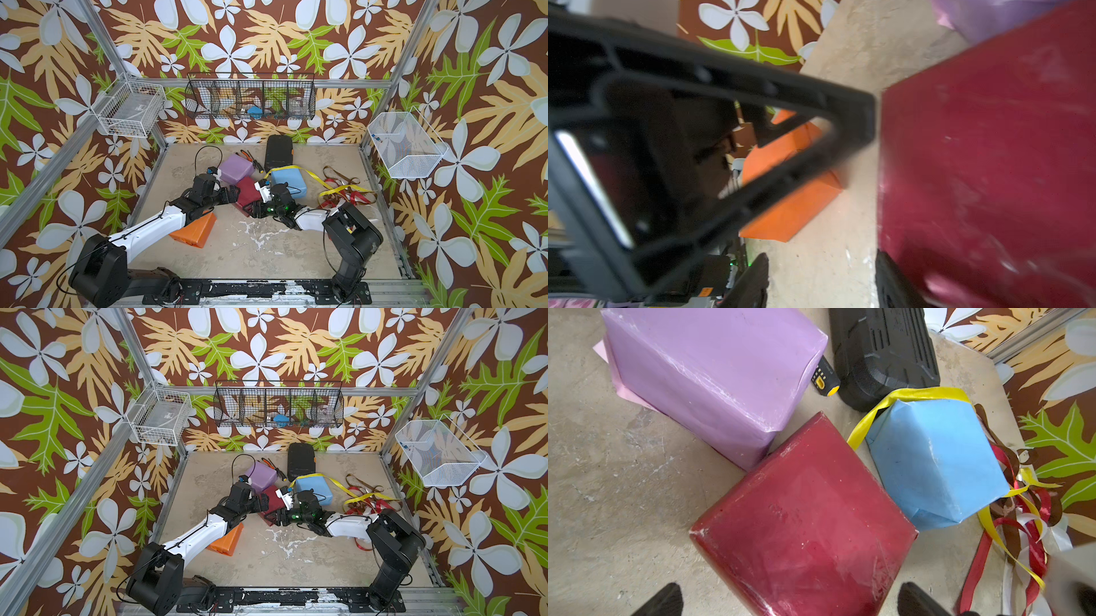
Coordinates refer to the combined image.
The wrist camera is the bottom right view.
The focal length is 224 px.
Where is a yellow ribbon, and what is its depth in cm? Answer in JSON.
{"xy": [925, 393], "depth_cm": 27.1}
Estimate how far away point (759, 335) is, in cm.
18.3
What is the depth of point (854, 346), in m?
0.28
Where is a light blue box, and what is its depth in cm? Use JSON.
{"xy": [931, 459], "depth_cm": 23.3}
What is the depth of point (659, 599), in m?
0.08
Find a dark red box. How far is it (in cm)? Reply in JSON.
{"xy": [804, 531], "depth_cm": 15.6}
